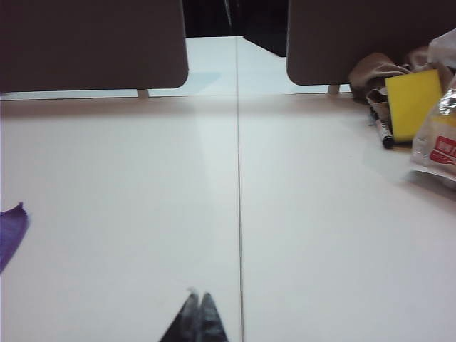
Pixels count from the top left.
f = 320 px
Which way is the plastic packet near (434, 142) from the gripper, left or right?

right

I'd like the distance from the camera to the plastic packet near (434, 142). Report lengths in cm. No need to be exact.

37

